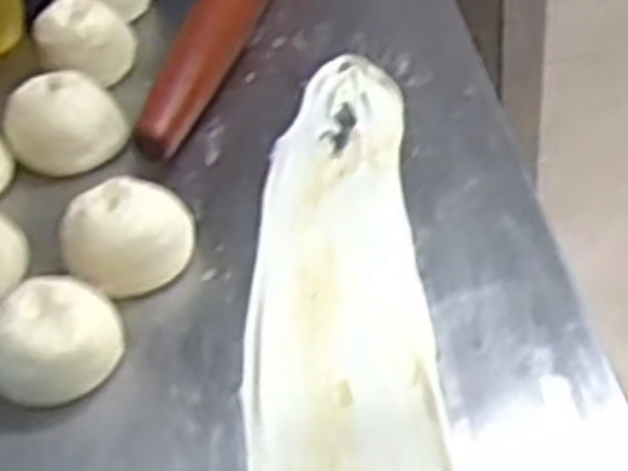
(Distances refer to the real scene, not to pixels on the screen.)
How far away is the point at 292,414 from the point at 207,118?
0.947 feet

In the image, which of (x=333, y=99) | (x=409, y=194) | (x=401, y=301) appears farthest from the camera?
(x=333, y=99)

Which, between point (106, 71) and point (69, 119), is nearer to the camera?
point (69, 119)

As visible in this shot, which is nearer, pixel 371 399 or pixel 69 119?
pixel 371 399

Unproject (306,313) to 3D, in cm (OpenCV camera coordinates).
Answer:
(-0.4, 4.5, 60.8)

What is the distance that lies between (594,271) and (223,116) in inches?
45.57

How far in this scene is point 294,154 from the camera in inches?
28.82

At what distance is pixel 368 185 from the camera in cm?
69.5

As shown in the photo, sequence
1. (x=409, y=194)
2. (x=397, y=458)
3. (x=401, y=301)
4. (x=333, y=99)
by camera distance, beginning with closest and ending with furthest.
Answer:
(x=397, y=458), (x=401, y=301), (x=409, y=194), (x=333, y=99)

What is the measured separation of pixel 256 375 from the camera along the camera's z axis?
1.902ft

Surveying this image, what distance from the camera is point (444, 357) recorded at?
22.78 inches

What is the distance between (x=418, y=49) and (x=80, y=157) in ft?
0.874

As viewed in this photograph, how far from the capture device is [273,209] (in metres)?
0.683

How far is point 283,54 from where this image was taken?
2.717ft

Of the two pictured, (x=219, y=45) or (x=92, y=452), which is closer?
(x=92, y=452)

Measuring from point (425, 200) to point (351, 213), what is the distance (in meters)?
0.049

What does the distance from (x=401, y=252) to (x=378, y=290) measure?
0.037m

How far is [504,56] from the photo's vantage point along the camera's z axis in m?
1.235

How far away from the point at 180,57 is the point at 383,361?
0.330 meters

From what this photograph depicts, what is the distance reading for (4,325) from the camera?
580mm

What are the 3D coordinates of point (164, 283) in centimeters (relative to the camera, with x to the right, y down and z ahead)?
(-9.1, 3.0, 64.9)

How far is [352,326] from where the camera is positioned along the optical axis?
23.56 inches

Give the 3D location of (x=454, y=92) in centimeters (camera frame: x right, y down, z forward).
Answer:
(10.5, -10.7, 77.0)
